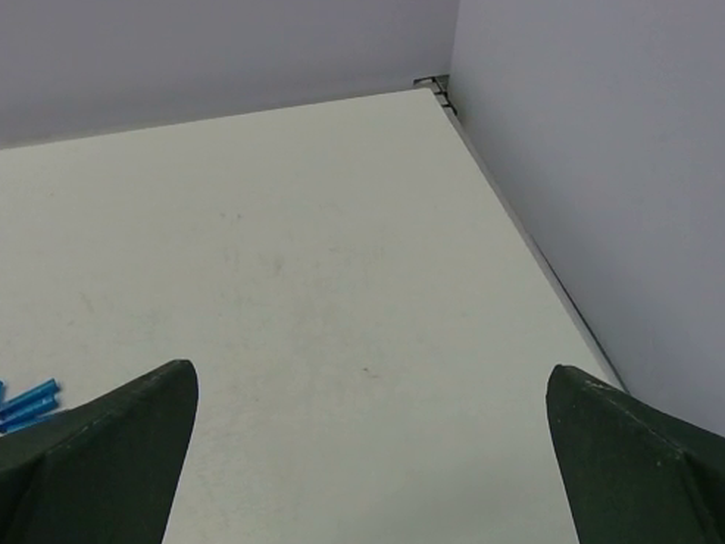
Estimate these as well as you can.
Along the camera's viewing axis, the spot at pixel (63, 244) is 0.537 m out.
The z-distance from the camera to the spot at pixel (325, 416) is 0.424 m.
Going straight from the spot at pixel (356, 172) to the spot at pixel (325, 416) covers 0.279 m.
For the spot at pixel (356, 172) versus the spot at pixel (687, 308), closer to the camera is the spot at pixel (687, 308).
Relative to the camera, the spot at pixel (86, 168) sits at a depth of 0.610 m.
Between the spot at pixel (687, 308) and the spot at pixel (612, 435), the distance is 0.323 m.
